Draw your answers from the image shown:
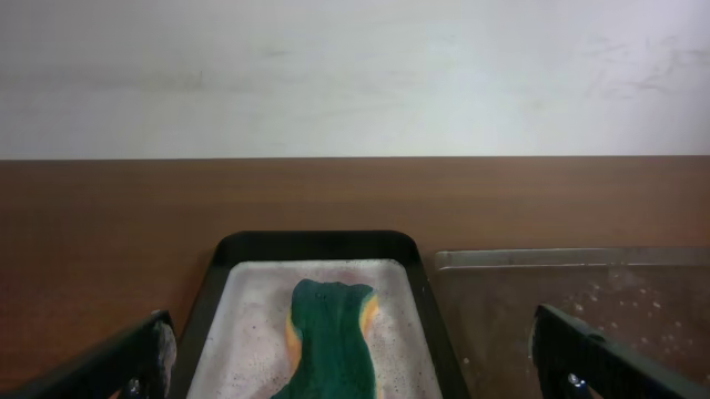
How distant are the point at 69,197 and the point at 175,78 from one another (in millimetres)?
222

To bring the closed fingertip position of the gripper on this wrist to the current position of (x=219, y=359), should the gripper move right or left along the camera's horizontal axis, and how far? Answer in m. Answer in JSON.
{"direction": "left", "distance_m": 0.101}

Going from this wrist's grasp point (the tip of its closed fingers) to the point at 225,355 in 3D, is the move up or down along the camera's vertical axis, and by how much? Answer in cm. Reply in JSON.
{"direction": "down", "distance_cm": 8.3}

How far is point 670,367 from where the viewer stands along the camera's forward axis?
0.28m

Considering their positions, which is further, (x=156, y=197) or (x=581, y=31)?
(x=581, y=31)

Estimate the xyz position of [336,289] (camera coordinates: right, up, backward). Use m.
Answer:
(-0.016, -0.074, -0.296)

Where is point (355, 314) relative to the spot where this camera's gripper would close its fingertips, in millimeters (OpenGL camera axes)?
(0, -54, -182)

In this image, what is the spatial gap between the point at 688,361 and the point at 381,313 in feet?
0.82

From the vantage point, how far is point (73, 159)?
58.2 cm

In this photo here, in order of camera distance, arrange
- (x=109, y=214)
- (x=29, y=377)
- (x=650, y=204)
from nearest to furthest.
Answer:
(x=29, y=377), (x=109, y=214), (x=650, y=204)

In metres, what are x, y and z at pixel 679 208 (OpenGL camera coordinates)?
(0.471, -0.012, -0.520)

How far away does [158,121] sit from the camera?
1.864ft

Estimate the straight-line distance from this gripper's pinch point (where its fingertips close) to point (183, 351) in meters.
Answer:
0.21

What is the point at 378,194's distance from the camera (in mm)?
519

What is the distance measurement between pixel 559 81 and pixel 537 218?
0.947 ft

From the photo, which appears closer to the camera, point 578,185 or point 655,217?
point 655,217

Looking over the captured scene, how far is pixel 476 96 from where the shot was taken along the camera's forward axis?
24.07 inches

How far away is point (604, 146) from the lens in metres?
0.69

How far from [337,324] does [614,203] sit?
1.567 feet

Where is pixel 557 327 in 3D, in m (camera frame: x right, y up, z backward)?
(0.047, -0.030, -0.083)

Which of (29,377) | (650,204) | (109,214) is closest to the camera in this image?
(29,377)

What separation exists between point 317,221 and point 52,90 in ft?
1.48

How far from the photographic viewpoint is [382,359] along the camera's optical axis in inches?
10.69

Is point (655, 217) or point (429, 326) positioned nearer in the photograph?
point (429, 326)

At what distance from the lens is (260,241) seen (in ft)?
1.16

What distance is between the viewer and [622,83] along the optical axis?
0.63 metres

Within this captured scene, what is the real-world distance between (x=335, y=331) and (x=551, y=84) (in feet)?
1.91
